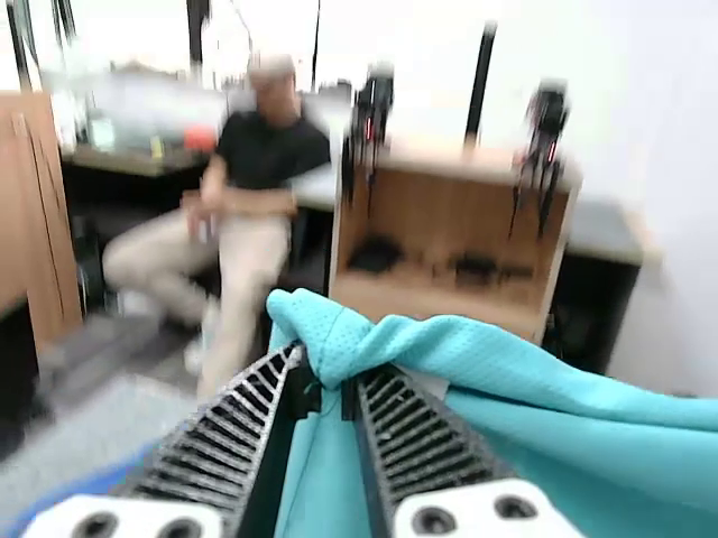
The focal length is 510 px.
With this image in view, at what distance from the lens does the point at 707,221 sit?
3.549ft

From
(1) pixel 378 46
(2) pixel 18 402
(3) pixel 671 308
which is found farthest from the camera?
(1) pixel 378 46

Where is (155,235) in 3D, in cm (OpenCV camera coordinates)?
(-60.5, -8.5, 162.6)

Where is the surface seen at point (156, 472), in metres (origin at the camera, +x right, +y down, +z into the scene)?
(-0.031, 0.035, 0.085)

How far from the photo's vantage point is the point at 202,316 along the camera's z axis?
1743mm

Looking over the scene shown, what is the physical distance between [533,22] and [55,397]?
191.8 centimetres

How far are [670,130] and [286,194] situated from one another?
103.7 centimetres

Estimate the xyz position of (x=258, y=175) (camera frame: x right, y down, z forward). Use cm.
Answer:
(-27.1, -27.1, 158.4)

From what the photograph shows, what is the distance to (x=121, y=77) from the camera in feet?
6.943

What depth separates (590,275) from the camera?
4.478 feet

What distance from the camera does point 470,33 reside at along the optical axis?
1716mm

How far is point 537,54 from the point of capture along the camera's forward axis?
1.649m

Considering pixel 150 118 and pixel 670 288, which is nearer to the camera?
pixel 670 288

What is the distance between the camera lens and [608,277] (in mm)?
1349

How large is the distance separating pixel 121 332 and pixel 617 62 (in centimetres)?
195.7

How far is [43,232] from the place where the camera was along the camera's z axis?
1.729 metres

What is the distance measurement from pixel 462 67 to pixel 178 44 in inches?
45.69

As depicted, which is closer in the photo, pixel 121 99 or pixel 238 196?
pixel 238 196

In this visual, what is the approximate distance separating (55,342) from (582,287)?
1766 mm

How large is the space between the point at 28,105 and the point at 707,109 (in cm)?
185.3

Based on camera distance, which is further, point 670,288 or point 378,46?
point 378,46

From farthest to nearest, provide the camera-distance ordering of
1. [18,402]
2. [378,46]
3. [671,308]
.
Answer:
[378,46] > [18,402] > [671,308]

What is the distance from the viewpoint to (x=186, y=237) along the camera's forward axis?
5.345ft
